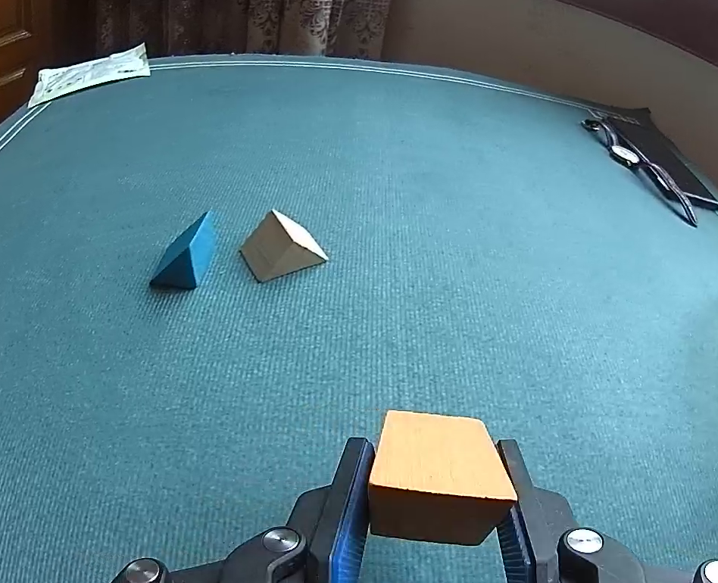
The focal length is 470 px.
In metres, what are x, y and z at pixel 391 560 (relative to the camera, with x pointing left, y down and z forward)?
(-0.008, 0.089, 0.135)

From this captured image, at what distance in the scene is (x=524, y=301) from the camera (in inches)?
9.12

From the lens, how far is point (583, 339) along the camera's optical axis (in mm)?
215

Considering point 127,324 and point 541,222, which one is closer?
point 127,324

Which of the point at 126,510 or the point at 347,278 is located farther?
the point at 347,278

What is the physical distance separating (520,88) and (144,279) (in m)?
0.474

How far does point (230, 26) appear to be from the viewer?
70.5cm

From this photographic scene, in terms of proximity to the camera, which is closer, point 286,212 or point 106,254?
point 106,254

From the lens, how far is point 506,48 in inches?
23.75

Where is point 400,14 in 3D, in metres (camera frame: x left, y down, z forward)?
(-0.052, -0.466, 0.679)

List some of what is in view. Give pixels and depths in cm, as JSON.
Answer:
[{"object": "green felt table", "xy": [428, 241], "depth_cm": 25.9}]

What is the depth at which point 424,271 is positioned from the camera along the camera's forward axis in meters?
0.241

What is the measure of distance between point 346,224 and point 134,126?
22.8 centimetres

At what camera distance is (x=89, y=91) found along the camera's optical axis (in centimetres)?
40.5

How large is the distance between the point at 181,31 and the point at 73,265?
0.678 meters

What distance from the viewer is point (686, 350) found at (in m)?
0.214

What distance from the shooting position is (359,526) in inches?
3.49

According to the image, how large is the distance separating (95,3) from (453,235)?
3.034ft
